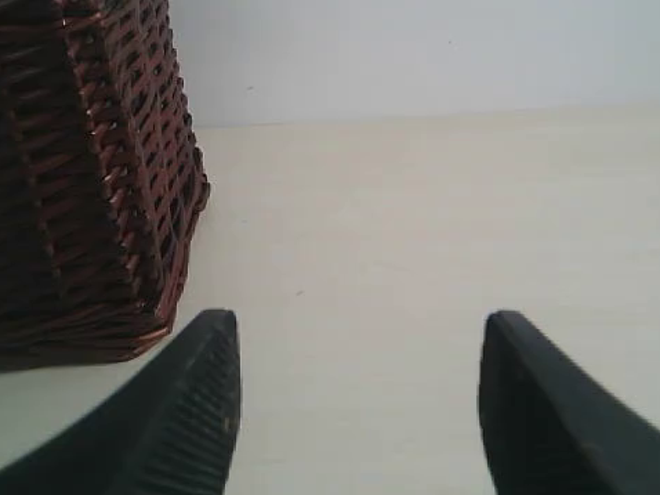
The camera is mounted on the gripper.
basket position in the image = 44,114
